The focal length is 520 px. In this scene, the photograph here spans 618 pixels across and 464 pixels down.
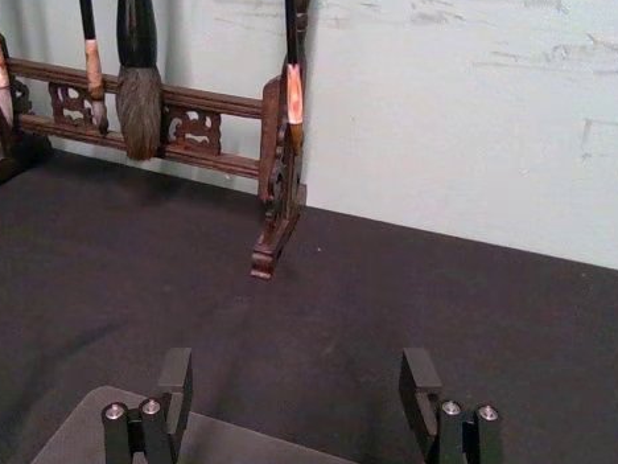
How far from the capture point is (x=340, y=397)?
28.2cm

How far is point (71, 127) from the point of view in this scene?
0.38 m

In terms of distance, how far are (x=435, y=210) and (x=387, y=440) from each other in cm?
19.1

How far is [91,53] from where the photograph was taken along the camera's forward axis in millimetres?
334

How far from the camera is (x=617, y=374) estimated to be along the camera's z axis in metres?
0.31

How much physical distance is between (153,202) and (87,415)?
197mm

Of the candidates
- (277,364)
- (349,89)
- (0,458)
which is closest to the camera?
(0,458)

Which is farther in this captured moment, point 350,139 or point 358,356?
point 350,139

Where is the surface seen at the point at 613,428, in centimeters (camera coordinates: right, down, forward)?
(15.4, 10.0, 28.0)

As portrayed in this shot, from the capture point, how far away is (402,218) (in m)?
0.41

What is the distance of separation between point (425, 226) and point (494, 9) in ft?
0.54

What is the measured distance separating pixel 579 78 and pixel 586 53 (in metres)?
0.02

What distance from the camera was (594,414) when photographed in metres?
0.29

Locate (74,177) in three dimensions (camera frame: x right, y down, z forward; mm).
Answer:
(-204, -47, 438)

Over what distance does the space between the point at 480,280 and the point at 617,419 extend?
0.368ft

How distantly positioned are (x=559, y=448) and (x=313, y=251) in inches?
7.42

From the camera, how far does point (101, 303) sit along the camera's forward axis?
32.2 centimetres

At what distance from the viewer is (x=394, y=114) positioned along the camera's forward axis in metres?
0.37

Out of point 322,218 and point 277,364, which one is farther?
point 322,218

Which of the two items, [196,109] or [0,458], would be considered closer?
[0,458]

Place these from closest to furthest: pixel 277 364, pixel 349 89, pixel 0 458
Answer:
1. pixel 0 458
2. pixel 277 364
3. pixel 349 89

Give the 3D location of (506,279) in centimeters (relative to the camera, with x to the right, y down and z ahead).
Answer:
(13.6, 3.2, 37.0)

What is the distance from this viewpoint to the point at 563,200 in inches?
14.61
